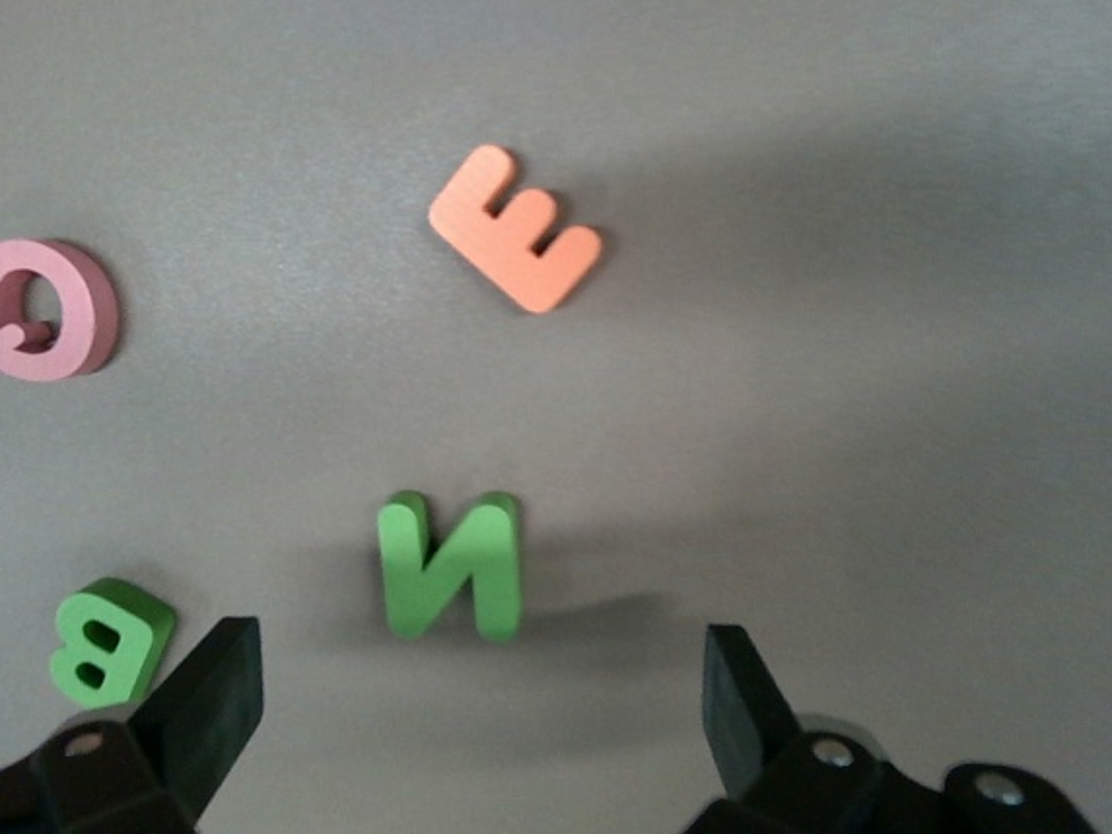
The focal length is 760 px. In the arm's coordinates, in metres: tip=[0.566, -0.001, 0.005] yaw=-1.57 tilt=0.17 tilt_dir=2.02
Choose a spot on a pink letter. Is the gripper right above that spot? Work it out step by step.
Pink letter: pixel (12, 347)
Where the gripper would land: (492, 639)
Gap right in the image: about -0.107 m
Gap up in the image: about 0.069 m
Image right, in the arm's axes = (cos(yaw), sin(yaw)) = (cos(-1.57), sin(-1.57)) = (0.001, -1.000)
Image up, in the arm's axes = (-sin(yaw), cos(yaw)) = (1.000, 0.001)
Move = gap right * image right + gap up * image up = -0.107 * (0.001, -1.000) + 0.069 * (1.000, 0.001) = (0.069, 0.107) m
Target = tip + move = (0.566, -0.001) + (0.069, 0.107) = (0.635, 0.106) m
Length of the move = sqrt(0.069^2 + 0.107^2) = 0.127 m
Lined up (within 0.02 m)? 0.127 >= 0.02, so no
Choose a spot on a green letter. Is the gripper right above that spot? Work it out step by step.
Green letter: pixel (483, 547)
Where the gripper would land: (492, 639)
Gap right in the image: about 0.000 m
Gap up in the image: about 0.026 m
Image right, in the arm's axes = (cos(yaw), sin(yaw)) = (cos(-1.57), sin(-1.57)) = (0.001, -1.000)
Image up, in the arm's axes = (-sin(yaw), cos(yaw)) = (1.000, 0.001)
Move = gap right * image right + gap up * image up = 0.000 * (0.001, -1.000) + 0.026 * (1.000, 0.001) = (0.026, 0.000) m
Target = tip + move = (0.566, -0.001) + (0.026, 0.000) = (0.592, -0.001) m
Length of the move = sqrt(0.026^2 + 0.000^2) = 0.026 m
Lined up (within 0.02 m)? 0.026 >= 0.02, so no
